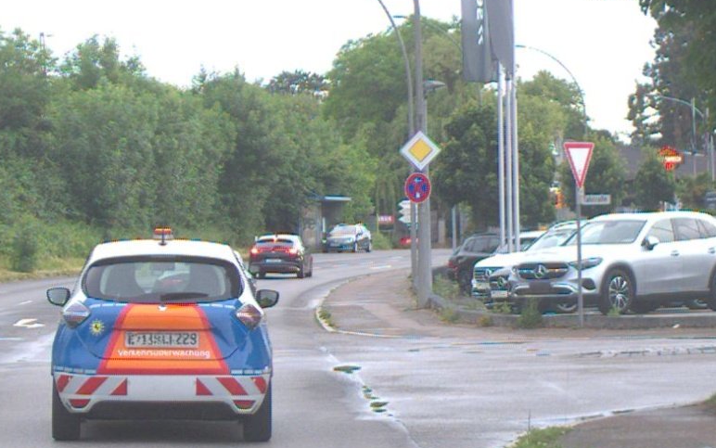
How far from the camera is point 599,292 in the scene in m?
50.2

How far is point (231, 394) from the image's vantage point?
76.3ft

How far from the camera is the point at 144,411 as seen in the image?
925 inches

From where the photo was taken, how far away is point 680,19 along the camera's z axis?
86.8ft

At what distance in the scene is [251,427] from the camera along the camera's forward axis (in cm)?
2536

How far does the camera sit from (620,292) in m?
50.2
